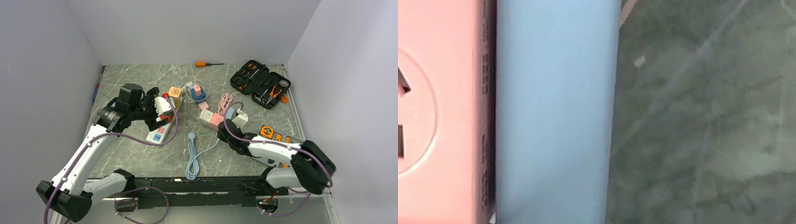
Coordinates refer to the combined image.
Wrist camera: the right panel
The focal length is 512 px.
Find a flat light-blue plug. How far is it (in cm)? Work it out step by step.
Pixel: (552, 101)
Endpoints: (497, 128), (610, 131)
Size in pixels = √((610 − 497)² + (131 − 128)²) = 113 px
Actual size ≈ 2.7 cm
Distance from the camera = focal length × actual size / size in pixels = 512 × 2.7 / 113 = 12.2 cm
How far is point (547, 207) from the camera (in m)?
0.13
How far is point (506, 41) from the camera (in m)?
0.12
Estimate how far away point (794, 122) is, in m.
0.16
